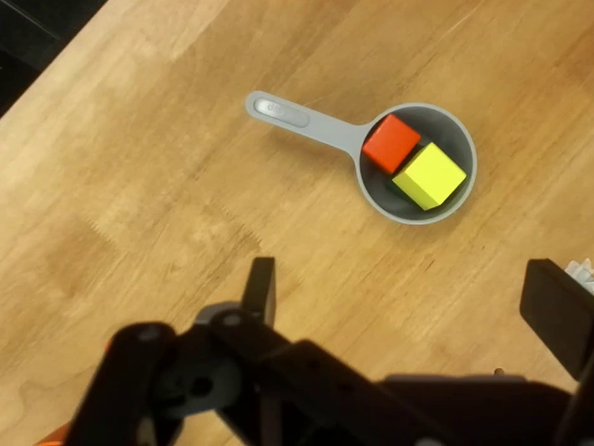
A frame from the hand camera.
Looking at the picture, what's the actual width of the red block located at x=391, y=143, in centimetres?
Somewhere near 3.0cm.
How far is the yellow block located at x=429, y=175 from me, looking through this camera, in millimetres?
It's roughly 319mm from the lens.
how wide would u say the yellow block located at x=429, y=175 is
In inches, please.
Close to 1.5in.
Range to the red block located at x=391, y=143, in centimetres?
Estimated at 32.3cm.
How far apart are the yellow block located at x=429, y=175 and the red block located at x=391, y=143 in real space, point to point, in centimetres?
I'd say 3.4cm.
